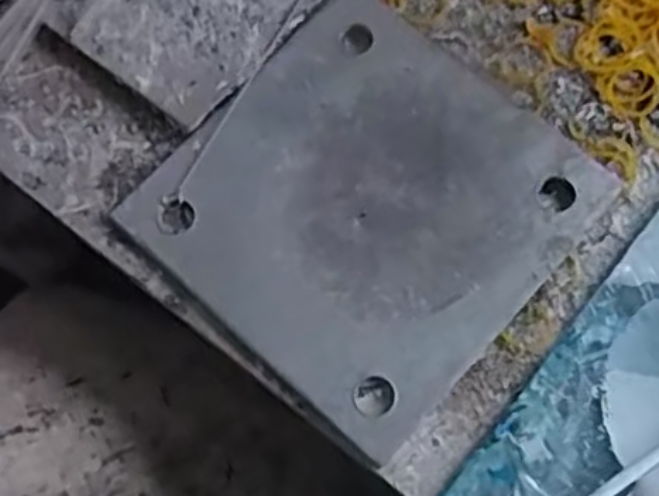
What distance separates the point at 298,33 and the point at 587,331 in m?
0.226

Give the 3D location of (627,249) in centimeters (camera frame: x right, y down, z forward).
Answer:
(15.1, 0.1, 42.9)

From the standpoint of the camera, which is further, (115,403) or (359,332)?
(115,403)

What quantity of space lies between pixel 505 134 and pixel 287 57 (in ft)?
0.420

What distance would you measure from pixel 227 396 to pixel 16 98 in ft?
0.695

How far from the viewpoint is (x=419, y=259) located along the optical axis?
0.432 meters

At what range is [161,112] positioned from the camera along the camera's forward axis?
0.465 meters

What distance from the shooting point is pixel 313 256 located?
1.426 feet

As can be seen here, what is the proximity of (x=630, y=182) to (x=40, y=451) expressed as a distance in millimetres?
357

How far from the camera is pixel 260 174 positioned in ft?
1.481

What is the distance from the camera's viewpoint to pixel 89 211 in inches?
18.05

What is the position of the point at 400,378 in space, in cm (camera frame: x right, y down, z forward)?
(3.5, 6.4, 41.5)

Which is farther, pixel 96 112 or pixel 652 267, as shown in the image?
pixel 96 112

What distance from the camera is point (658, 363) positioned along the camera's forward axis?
409 mm

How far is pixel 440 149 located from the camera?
1.475 ft

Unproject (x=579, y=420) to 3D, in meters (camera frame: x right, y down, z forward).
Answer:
(0.119, 0.082, 0.402)

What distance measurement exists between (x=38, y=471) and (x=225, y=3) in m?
0.283

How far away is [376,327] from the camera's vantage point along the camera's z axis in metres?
0.423

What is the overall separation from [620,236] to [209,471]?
27.6 centimetres

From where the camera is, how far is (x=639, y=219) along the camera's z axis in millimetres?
438

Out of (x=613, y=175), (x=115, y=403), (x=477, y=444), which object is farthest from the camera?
(x=115, y=403)

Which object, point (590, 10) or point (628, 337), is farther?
point (590, 10)

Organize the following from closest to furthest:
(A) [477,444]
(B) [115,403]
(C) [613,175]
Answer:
(A) [477,444], (C) [613,175], (B) [115,403]
